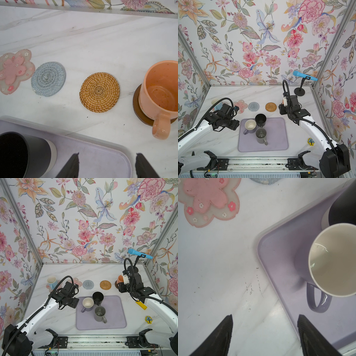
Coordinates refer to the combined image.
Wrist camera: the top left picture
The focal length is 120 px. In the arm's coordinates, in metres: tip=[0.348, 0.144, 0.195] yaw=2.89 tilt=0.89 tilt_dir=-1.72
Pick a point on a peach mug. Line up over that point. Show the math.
Peach mug: pixel (172, 87)
Going straight down, the gripper lands at: (117, 156)
Offset right in the image: about 0.124 m
Offset up in the image: about 0.128 m
Image right, in the arm's axes = (cos(yaw), sin(yaw)) = (cos(2.89), sin(2.89)) = (-0.969, 0.249)
Image up, in the arm's axes = (-sin(yaw), cos(yaw)) = (-0.249, -0.969)
Move = offset right * image right + offset up * image up = 0.124 * (-0.969, 0.249) + 0.128 * (-0.249, -0.969) = (-0.152, -0.093) m
New position = tip + move = (0.348, 0.144) + (-0.152, -0.093) = (0.196, 0.051) m
Length of the move = sqrt((-0.152)^2 + (-0.093)^2) = 0.178 m
Lined up before moving (within 0.02 m)? 0.178 >= 0.02, so no
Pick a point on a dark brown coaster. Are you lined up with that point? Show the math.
Dark brown coaster: pixel (138, 111)
Going straight down, the gripper lands at: (117, 156)
Offset right in the image: about 0.052 m
Offset up in the image: about 0.090 m
Image right, in the arm's axes = (cos(yaw), sin(yaw)) = (cos(2.89), sin(2.89)) = (-0.969, 0.249)
Image up, in the arm's axes = (-sin(yaw), cos(yaw)) = (-0.249, -0.969)
Move = offset right * image right + offset up * image up = 0.052 * (-0.969, 0.249) + 0.090 * (-0.249, -0.969) = (-0.073, -0.074) m
New position = tip + move = (0.348, 0.144) + (-0.073, -0.074) = (0.275, 0.070) m
Length of the move = sqrt((-0.073)^2 + (-0.074)^2) = 0.104 m
Lined up (within 0.02 m)? 0.104 >= 0.02, so no
